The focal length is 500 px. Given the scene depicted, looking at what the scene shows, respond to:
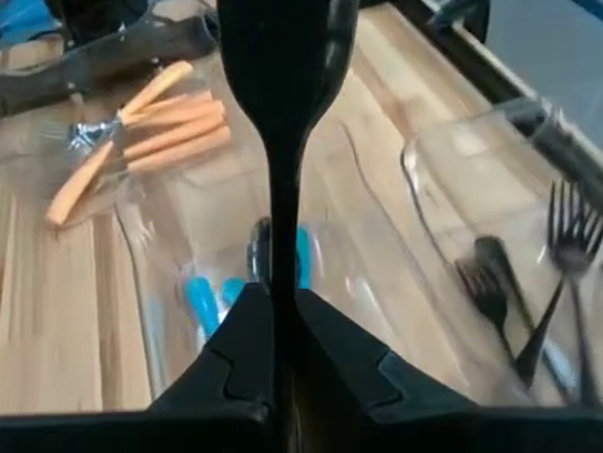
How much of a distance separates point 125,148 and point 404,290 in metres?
0.314

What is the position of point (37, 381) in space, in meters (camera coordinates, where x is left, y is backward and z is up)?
(0.203, -0.361, -0.120)

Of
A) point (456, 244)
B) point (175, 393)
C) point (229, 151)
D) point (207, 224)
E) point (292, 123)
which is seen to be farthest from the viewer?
point (229, 151)

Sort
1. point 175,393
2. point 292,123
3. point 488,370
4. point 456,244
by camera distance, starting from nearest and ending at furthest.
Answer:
point 175,393, point 292,123, point 488,370, point 456,244

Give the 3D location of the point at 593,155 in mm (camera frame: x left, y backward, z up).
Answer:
(-233, -428, 57)

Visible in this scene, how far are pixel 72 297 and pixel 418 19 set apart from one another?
1.616 ft

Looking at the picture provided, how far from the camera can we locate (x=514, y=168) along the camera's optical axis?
0.454m

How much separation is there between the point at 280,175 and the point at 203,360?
4.2cm

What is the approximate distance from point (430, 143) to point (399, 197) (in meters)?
0.074

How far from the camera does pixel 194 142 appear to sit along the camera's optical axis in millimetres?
504

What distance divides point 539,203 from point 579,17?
2058mm

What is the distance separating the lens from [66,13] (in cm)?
53.1

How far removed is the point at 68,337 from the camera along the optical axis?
384mm

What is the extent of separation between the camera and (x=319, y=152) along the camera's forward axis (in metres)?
0.489

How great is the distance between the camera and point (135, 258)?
0.428 metres

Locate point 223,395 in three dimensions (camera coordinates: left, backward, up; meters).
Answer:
(0.010, -0.061, -0.021)

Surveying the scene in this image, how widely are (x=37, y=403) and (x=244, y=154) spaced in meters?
0.289

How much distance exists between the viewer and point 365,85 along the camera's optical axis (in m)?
0.550

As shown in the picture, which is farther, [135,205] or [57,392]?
[135,205]

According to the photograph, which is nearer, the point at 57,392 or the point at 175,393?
the point at 175,393

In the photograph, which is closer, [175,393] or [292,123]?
[175,393]

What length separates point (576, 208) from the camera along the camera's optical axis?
0.416m

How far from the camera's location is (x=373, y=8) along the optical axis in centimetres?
64.6
